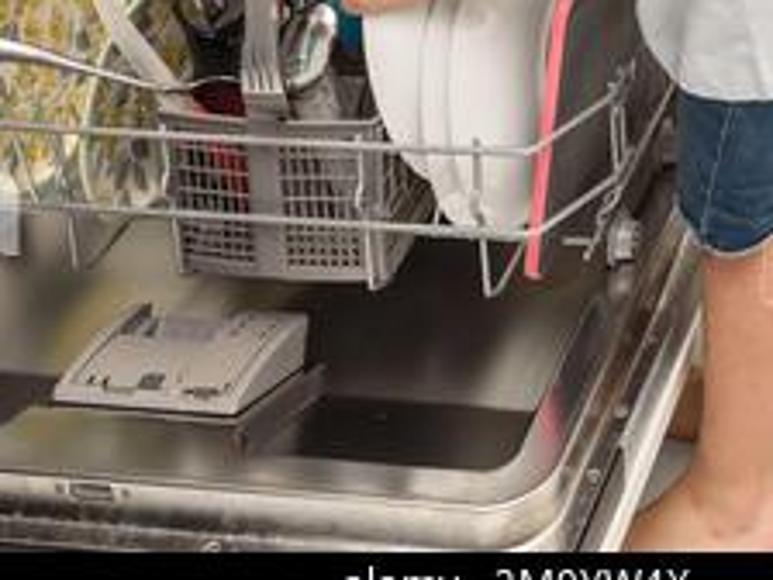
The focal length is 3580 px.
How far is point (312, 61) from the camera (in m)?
2.375
